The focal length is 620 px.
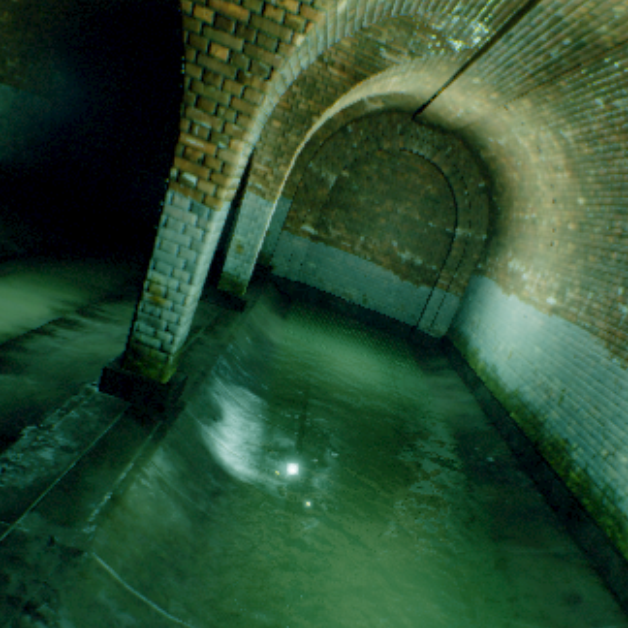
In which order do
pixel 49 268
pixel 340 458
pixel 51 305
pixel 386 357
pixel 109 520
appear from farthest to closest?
pixel 386 357
pixel 49 268
pixel 51 305
pixel 340 458
pixel 109 520

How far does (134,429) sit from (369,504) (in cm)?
264

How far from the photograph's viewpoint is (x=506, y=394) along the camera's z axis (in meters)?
9.98

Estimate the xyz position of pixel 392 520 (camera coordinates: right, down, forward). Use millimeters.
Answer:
(817, 2163, 6130)

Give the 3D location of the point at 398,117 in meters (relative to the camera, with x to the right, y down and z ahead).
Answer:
(1.86, -4.08, 14.49)

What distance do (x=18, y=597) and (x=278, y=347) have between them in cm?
764

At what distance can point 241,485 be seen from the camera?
5364mm

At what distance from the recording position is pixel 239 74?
501 cm

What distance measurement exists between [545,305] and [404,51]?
13.8 ft

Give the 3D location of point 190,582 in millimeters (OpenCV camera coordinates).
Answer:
(-803, 1757, 3804)

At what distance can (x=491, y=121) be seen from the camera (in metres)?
11.3

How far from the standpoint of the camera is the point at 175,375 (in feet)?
19.3

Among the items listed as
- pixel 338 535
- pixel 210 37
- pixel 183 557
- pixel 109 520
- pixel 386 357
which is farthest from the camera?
pixel 386 357

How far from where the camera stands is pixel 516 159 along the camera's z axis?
11.6 meters

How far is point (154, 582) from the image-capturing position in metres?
3.58

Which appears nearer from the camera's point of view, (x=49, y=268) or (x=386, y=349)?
(x=49, y=268)

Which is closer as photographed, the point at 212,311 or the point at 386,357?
the point at 212,311

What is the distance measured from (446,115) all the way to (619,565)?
8.92 meters

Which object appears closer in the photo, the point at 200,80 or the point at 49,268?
the point at 200,80

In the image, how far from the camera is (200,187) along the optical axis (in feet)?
17.2

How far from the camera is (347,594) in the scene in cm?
459

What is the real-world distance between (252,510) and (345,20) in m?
3.97

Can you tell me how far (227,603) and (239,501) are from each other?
1.34 meters
